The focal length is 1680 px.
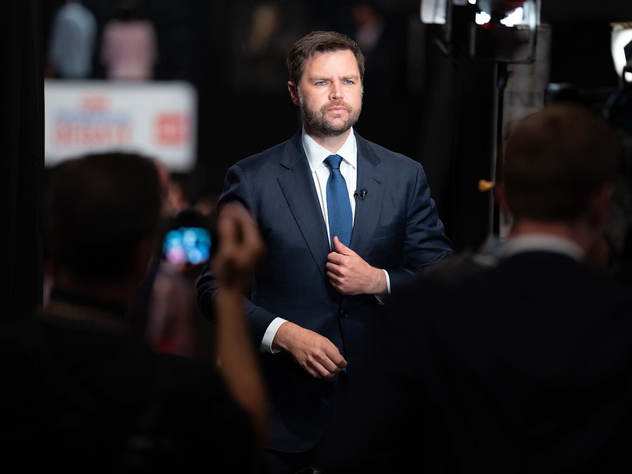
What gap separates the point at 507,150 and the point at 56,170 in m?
0.71

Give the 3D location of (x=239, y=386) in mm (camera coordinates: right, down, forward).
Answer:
(-122, 238, 2674)

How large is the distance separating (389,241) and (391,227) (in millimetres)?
44

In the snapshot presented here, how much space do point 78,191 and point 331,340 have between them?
2.36m

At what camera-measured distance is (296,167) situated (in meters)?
5.02

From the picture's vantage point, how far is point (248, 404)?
8.70 feet

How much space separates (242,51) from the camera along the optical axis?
1450 centimetres

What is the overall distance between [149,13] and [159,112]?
8.50ft

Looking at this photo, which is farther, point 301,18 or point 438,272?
point 301,18

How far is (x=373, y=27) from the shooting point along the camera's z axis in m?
13.6

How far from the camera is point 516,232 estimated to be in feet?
8.74

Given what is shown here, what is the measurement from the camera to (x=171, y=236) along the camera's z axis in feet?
10.2

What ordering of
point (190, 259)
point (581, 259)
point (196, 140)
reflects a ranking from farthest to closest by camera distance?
point (196, 140)
point (190, 259)
point (581, 259)

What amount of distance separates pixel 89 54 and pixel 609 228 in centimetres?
1194

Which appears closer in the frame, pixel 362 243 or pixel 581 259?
pixel 581 259

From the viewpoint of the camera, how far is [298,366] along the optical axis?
461 centimetres

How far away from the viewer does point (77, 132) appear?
46.3ft

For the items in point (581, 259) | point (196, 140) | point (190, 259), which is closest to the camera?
point (581, 259)

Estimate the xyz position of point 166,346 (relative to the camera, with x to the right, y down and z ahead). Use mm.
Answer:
(-809, 592, 9089)

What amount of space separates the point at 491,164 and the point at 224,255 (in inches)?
280

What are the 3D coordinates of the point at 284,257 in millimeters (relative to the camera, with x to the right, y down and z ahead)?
(-89, 59, 4785)

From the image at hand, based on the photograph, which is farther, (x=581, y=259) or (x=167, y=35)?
(x=167, y=35)

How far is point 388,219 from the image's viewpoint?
4.94 meters
